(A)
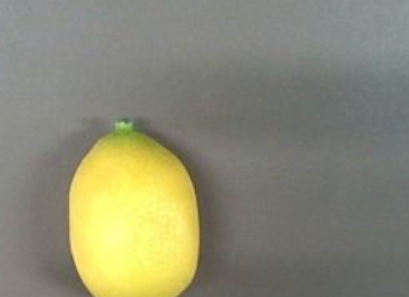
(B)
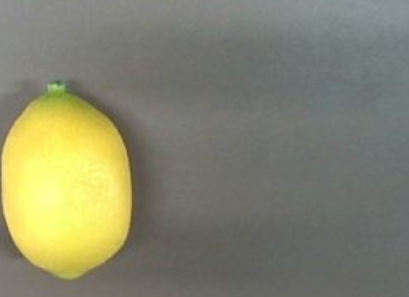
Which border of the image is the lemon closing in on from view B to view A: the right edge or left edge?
Right edge.
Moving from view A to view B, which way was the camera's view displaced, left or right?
Right.
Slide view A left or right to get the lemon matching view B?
Left.
